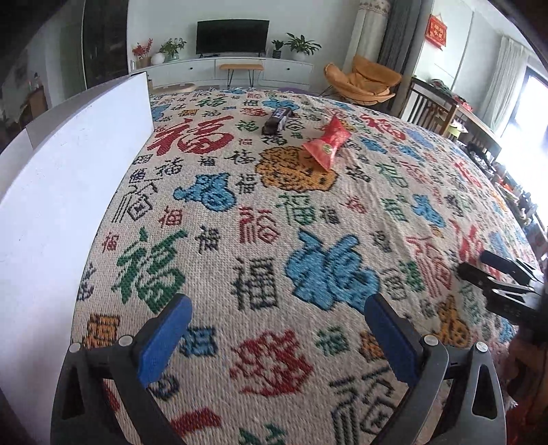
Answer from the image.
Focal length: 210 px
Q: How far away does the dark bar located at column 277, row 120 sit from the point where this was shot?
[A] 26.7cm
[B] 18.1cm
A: A
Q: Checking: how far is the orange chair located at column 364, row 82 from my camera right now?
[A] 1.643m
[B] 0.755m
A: A
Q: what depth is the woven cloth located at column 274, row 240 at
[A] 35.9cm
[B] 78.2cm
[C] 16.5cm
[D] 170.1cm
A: C
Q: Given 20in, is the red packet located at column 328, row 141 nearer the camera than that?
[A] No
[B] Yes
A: B
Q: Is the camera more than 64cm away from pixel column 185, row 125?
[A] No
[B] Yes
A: A
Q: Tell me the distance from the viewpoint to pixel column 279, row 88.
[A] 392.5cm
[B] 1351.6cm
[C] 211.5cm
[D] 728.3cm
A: C
